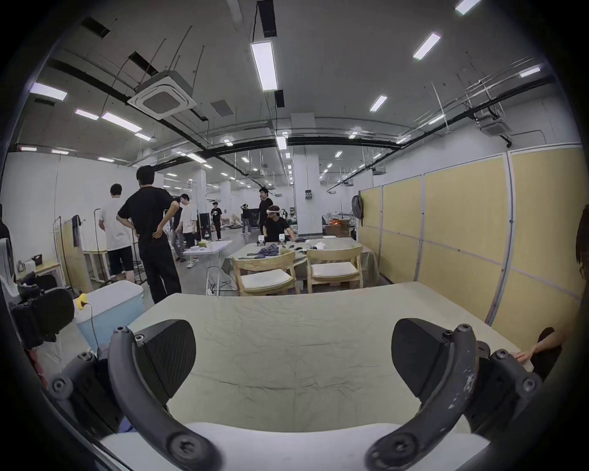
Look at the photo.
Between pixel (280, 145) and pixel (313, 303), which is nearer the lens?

pixel (313, 303)

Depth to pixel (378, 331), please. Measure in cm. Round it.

~69 centimeters

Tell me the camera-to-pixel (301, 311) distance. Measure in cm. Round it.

~96 centimeters

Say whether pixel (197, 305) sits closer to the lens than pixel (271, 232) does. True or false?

true

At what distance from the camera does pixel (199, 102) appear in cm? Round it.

~441 centimeters

